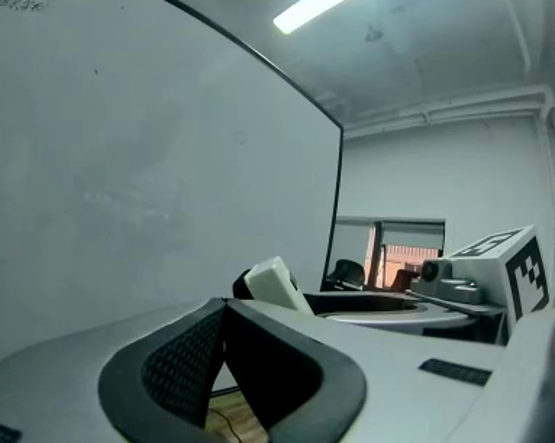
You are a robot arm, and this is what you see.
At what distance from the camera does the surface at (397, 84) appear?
245.0 cm

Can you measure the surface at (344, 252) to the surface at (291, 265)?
251.3 cm

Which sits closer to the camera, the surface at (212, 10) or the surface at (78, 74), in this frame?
the surface at (78, 74)

